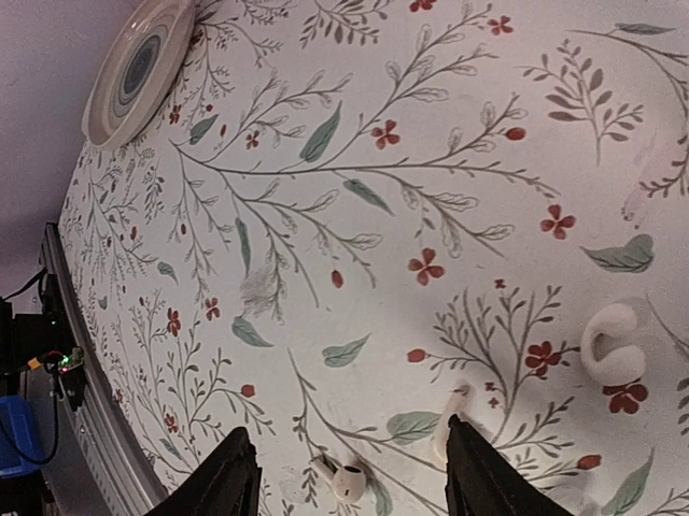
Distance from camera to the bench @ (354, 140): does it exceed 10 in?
no
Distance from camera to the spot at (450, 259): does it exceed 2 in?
yes
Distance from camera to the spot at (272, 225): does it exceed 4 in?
yes
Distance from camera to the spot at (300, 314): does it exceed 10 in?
no
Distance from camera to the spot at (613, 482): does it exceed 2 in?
yes
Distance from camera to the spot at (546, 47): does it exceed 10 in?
no
